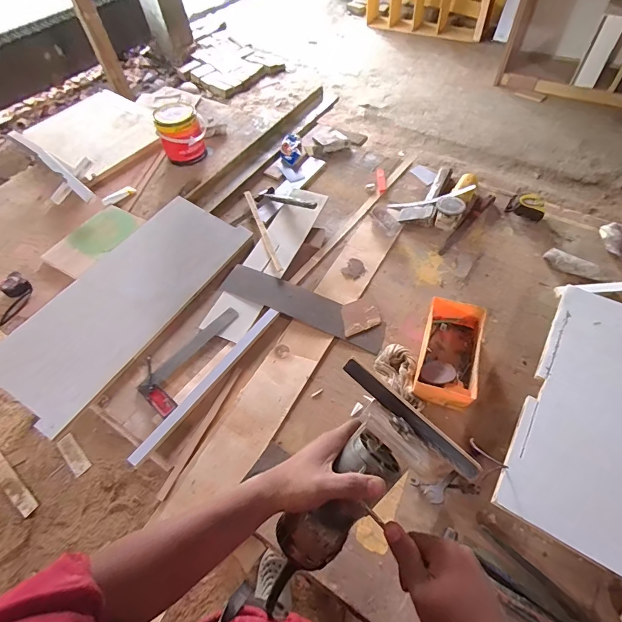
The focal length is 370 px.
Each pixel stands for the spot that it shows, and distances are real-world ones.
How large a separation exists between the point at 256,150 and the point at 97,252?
64.3cm

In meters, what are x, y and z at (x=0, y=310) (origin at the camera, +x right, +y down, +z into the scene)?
(-0.891, -0.003, 1.073)

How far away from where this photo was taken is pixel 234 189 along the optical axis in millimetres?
1272

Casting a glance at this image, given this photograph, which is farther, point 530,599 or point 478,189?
point 478,189

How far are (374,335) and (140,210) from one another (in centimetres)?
90.3

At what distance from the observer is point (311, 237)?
3.641 feet

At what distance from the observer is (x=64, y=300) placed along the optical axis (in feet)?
3.127

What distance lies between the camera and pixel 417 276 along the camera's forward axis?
40.83 inches

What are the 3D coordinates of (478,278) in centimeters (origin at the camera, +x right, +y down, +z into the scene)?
(46.2, -9.1, 102.8)

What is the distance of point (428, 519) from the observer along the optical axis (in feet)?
2.293

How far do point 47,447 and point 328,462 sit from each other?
168.8 cm

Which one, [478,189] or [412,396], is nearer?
[412,396]

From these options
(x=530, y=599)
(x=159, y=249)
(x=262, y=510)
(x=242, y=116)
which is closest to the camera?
(x=262, y=510)

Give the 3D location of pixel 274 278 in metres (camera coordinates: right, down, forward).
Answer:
(-0.101, -0.091, 1.026)

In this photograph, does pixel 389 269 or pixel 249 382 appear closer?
pixel 249 382

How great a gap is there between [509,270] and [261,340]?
2.314 ft

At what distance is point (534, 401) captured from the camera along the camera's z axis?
2.467 feet

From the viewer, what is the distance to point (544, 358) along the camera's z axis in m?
0.810

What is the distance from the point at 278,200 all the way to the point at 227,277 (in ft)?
1.080

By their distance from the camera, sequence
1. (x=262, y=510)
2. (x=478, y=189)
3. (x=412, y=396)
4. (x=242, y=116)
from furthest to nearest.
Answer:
(x=242, y=116)
(x=478, y=189)
(x=412, y=396)
(x=262, y=510)

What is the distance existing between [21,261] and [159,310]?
20.60 inches

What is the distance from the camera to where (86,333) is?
93.1 cm

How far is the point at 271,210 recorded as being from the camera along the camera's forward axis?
1218mm
